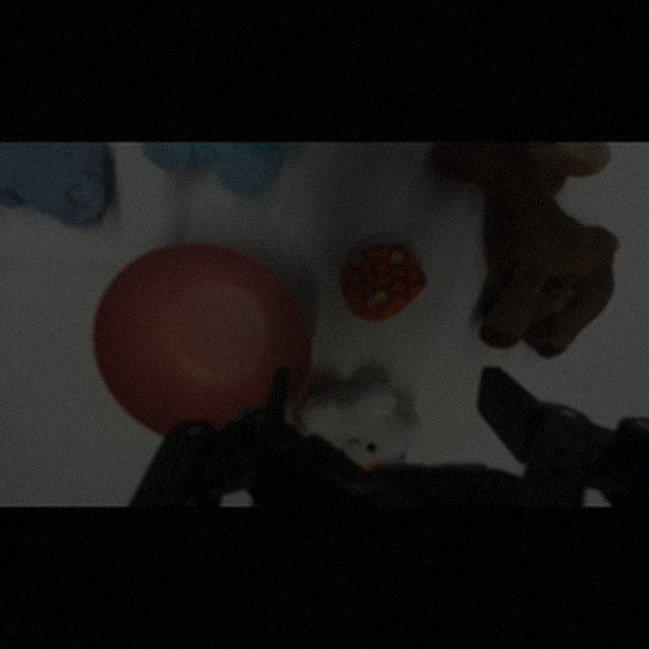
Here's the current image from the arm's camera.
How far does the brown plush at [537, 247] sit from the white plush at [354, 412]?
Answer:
approx. 0.201 m
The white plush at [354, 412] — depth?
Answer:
approx. 0.316 m
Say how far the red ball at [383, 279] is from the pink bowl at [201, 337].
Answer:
approx. 0.184 m
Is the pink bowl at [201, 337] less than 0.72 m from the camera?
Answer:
yes
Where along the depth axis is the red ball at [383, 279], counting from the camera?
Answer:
approx. 0.291 m
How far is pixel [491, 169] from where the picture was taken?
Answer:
approx. 0.266 m
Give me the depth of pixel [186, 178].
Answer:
approx. 0.306 m
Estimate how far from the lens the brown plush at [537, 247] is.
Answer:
approx. 0.272 m
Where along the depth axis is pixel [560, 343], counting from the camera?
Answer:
approx. 0.322 m
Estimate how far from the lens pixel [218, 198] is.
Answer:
approx. 0.311 m
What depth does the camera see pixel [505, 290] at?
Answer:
approx. 0.296 m
